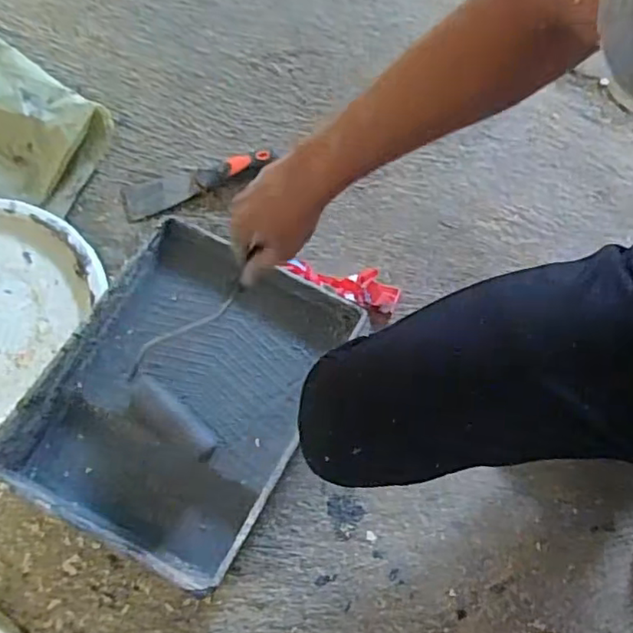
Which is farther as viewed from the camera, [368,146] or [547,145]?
[547,145]

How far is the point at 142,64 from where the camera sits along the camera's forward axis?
2.951 feet

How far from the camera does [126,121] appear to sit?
0.87 meters

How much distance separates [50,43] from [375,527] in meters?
0.81

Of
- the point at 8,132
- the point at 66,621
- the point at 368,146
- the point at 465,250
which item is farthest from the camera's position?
the point at 8,132

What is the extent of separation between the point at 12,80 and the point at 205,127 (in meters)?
0.26

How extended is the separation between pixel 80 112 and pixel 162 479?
48.8 centimetres

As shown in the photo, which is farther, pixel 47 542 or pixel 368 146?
pixel 47 542

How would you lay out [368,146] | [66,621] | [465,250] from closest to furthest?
[368,146]
[66,621]
[465,250]

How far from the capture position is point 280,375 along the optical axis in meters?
0.70

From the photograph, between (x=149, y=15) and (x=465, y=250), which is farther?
(x=149, y=15)

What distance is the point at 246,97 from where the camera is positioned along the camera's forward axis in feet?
2.85

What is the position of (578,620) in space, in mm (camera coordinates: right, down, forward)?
(292, 338, 619)

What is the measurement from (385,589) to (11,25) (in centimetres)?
93.1

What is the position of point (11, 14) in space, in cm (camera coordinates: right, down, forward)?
(-43.6, -43.3, 94.9)

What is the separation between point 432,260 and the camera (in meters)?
0.77

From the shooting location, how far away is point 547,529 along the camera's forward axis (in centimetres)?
65.2

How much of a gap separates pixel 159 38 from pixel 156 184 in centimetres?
23.4

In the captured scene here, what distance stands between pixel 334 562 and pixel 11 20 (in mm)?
884

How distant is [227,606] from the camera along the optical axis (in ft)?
2.13

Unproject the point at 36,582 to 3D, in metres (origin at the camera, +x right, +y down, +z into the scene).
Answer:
(-0.308, 0.297, 0.676)

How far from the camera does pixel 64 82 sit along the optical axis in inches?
34.96

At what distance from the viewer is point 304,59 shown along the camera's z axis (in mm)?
880
